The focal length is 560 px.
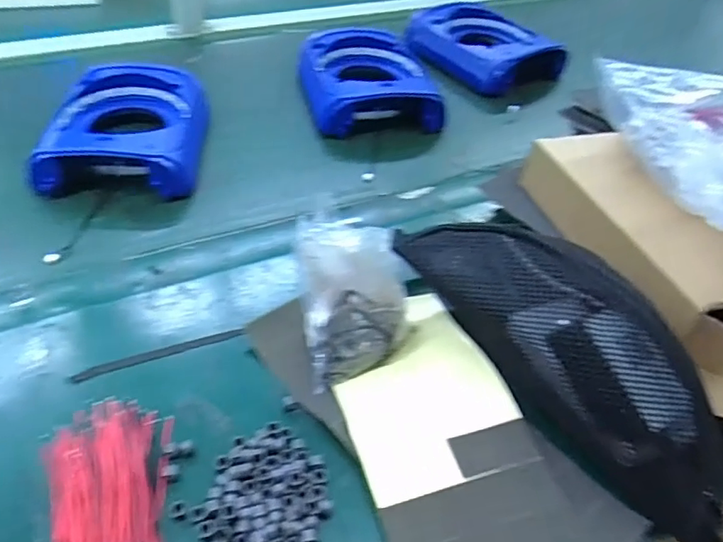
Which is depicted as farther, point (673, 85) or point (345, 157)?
point (345, 157)

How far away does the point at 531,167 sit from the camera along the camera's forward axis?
0.556m

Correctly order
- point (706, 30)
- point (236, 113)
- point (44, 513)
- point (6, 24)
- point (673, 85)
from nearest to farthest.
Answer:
point (44, 513) < point (673, 85) < point (236, 113) < point (6, 24) < point (706, 30)

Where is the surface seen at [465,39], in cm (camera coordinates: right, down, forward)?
(15.5, -35.0, 84.9)

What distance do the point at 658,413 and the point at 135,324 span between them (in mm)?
397

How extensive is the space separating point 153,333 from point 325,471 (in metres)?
0.189

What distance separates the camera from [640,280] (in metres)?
0.447

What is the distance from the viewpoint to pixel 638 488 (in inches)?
15.47

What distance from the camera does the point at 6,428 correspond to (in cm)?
38.0

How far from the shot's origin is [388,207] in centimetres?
60.2

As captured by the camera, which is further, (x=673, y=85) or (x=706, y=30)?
(x=706, y=30)

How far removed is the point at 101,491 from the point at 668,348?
37.9cm

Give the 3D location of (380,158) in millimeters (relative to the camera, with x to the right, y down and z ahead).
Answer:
(22, -139, 688)

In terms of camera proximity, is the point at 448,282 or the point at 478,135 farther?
the point at 478,135

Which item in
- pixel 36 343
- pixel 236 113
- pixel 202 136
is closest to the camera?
pixel 36 343

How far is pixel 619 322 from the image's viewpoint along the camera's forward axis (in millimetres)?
390

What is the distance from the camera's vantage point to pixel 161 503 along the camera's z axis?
35.5 cm

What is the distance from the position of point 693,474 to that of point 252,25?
0.834 metres

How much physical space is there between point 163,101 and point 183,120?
0.050 metres

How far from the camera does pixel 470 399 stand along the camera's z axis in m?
0.424

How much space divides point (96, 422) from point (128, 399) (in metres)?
0.034

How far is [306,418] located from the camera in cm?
41.0

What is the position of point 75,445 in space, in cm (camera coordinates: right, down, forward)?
(-19.5, 11.9, 36.6)
